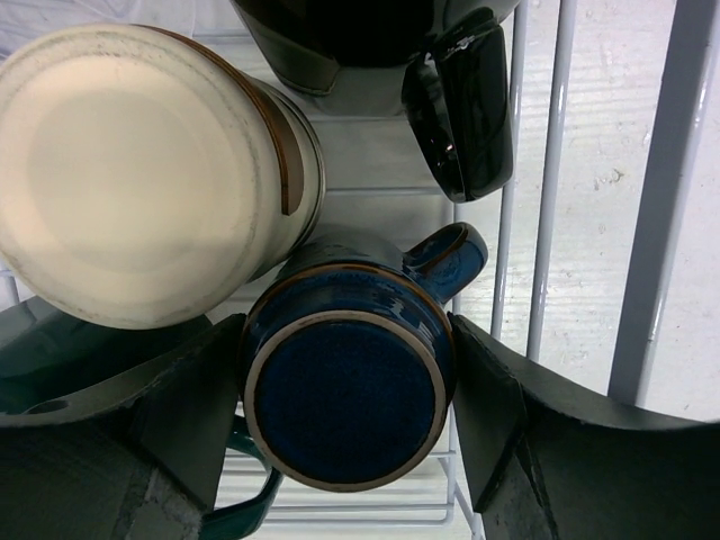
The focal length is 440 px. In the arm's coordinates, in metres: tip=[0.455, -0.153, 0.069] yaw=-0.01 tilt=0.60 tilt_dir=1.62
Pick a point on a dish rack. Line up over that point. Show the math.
Dish rack: pixel (431, 500)
Where the gripper would land: (342, 345)
Gap right in the image ≈ 0.043 m
Gap up in the image ≈ -0.119 m
Image right, in the arm's axes = (cos(yaw), sin(yaw)) = (cos(-0.01), sin(-0.01)) = (1.000, -0.010)
Image up, in the arm's axes = (-sin(yaw), cos(yaw)) = (0.010, 1.000)
Move = gap right * image right + gap up * image up = 0.043 * (1.000, -0.010) + (-0.119) * (0.010, 1.000) = (0.042, -0.119) m
New position = tip + move = (0.455, -0.153) + (0.042, -0.119) = (0.497, -0.272) m
Length of the move = sqrt(0.042^2 + (-0.119)^2) = 0.126 m
Lined up before moving (within 0.02 m)? 0.126 >= 0.02, so no
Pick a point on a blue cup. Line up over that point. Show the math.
Blue cup: pixel (349, 349)
Where the gripper would land: (342, 345)
Gap right in the image ≈ 0.005 m
Gap up in the image ≈ 0.017 m
Image right, in the arm's axes = (cos(yaw), sin(yaw)) = (cos(-0.01), sin(-0.01)) = (1.000, -0.010)
Image up, in the arm's axes = (-sin(yaw), cos(yaw)) = (0.010, 1.000)
Move = gap right * image right + gap up * image up = 0.005 * (1.000, -0.010) + 0.017 * (0.010, 1.000) = (0.005, 0.017) m
New position = tip + move = (0.455, -0.153) + (0.005, 0.017) = (0.460, -0.136) m
Length of the move = sqrt(0.005^2 + 0.017^2) = 0.018 m
Lined up before moving (within 0.02 m)? 0.018 < 0.02, so yes
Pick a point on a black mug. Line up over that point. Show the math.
Black mug: pixel (425, 59)
Where the gripper would land: (342, 345)
Gap right in the image ≈ 0.020 m
Gap up in the image ≈ 0.081 m
Image right, in the arm's axes = (cos(yaw), sin(yaw)) = (cos(-0.01), sin(-0.01)) = (1.000, -0.010)
Image up, in the arm's axes = (-sin(yaw), cos(yaw)) = (0.010, 1.000)
Move = gap right * image right + gap up * image up = 0.020 * (1.000, -0.010) + 0.081 * (0.010, 1.000) = (0.021, 0.081) m
New position = tip + move = (0.455, -0.153) + (0.021, 0.081) = (0.476, -0.072) m
Length of the move = sqrt(0.021^2 + 0.081^2) = 0.084 m
Lined up before moving (within 0.02 m)? 0.084 >= 0.02, so no
